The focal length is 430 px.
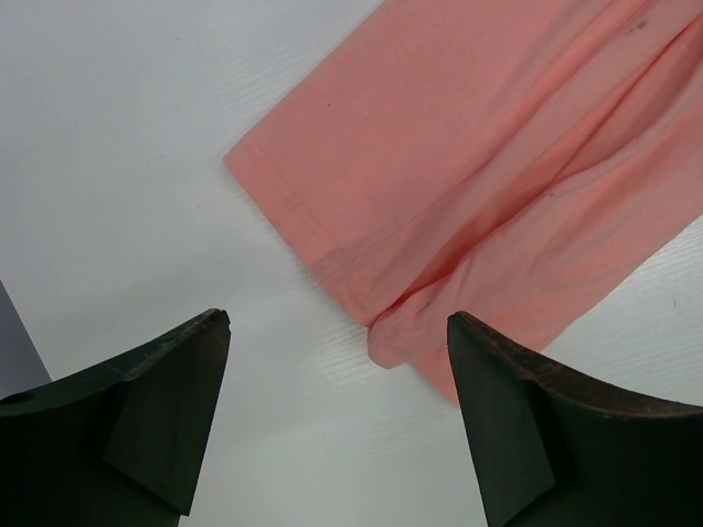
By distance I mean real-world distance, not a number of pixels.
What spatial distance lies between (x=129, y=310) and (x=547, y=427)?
0.943ft

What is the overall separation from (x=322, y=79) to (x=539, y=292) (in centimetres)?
18.4

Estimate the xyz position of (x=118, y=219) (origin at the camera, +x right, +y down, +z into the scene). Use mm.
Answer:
(-155, -33, 280)

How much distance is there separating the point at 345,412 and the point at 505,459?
0.707 feet

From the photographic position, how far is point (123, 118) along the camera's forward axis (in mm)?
266

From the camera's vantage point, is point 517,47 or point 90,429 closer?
point 90,429

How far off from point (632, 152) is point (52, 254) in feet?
1.204

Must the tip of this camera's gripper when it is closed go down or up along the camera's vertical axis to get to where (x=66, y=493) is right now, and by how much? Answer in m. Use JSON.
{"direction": "down", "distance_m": 0.020}

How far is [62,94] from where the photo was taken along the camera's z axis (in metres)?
0.266

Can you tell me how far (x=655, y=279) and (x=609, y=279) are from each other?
0.036m

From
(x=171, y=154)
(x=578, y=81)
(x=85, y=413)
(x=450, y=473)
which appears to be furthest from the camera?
(x=450, y=473)

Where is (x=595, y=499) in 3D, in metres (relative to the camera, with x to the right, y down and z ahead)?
(0.036, 0.034, 0.064)

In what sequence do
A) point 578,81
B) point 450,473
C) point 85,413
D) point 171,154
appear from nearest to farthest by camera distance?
1. point 85,413
2. point 578,81
3. point 171,154
4. point 450,473

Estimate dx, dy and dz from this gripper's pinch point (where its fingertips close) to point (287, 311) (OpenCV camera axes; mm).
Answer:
(-39, 12, 137)

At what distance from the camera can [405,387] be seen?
0.293 m

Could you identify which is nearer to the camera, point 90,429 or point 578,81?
point 90,429

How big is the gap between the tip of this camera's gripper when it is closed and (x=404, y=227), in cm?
12.9

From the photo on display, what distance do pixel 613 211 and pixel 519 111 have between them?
0.080m

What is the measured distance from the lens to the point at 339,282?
27.0 centimetres

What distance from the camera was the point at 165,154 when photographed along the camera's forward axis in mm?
270

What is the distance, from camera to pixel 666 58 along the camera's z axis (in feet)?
0.777

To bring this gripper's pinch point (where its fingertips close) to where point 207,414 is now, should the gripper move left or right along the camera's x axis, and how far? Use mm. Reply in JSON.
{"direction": "left", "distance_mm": 38}

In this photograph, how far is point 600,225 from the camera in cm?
24.8

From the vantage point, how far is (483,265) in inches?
9.82

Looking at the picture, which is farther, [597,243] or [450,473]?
[450,473]

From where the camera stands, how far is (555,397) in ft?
0.240

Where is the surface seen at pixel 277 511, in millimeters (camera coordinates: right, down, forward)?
(-58, 181, 319)
